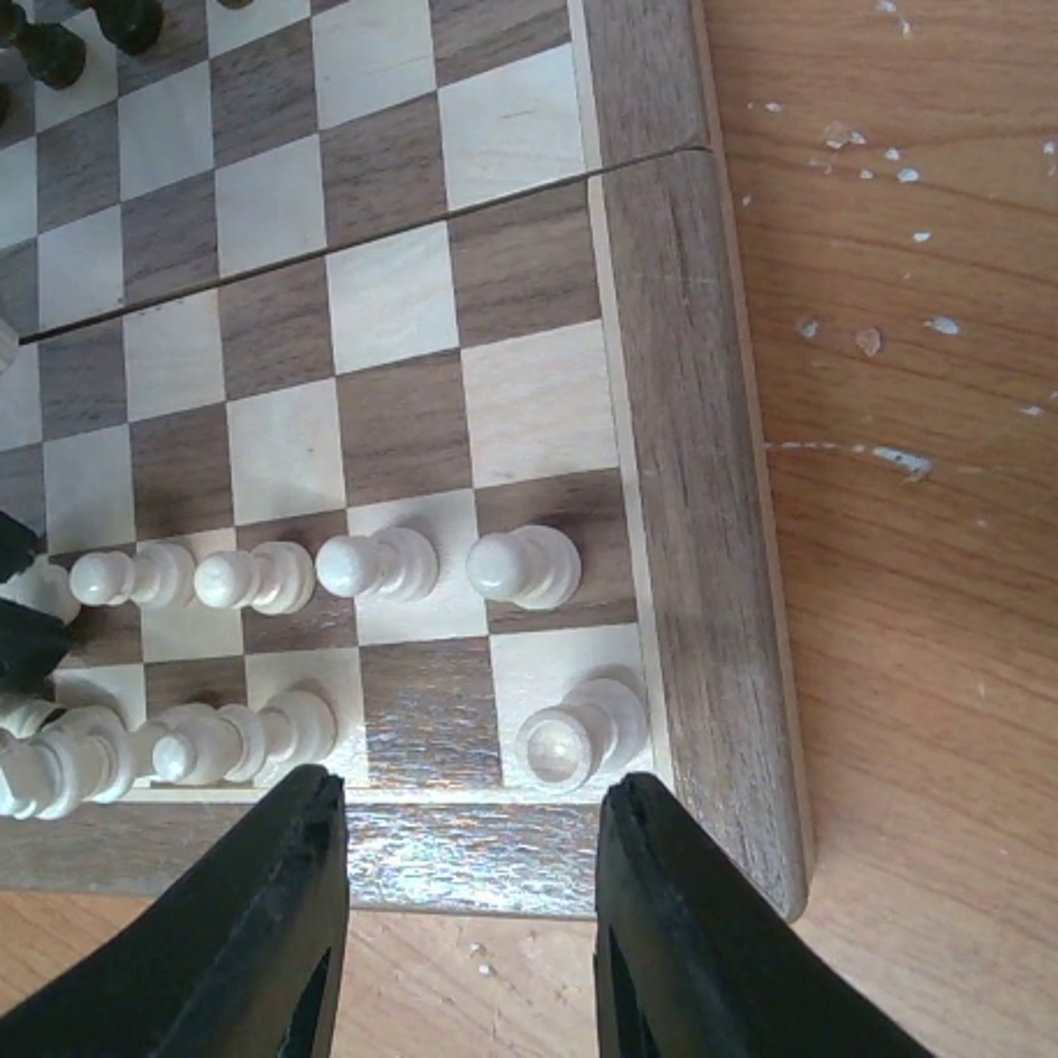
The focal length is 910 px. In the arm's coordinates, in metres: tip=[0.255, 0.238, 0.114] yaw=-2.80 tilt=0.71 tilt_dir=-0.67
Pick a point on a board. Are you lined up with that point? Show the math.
Board: at (508, 353)
Going straight down, the gripper lands at: (665, 715)
Gap right in the image: about -0.029 m
Gap up in the image: about 0.071 m
Image right, in the arm's axes = (cos(yaw), sin(yaw)) = (cos(-2.80), sin(-2.80)) = (-0.942, -0.335)
Image up, in the arm's axes = (-sin(yaw), cos(yaw)) = (0.335, -0.942)
Move = gap right * image right + gap up * image up = -0.029 * (-0.942, -0.335) + 0.071 * (0.335, -0.942) = (0.051, -0.057) m
Target = tip + move = (0.255, 0.238) + (0.051, -0.057) = (0.306, 0.181) m
Length of the move = sqrt(0.051^2 + (-0.057)^2) = 0.076 m
Lined up (within 0.02 m)? 0.076 >= 0.02, so no
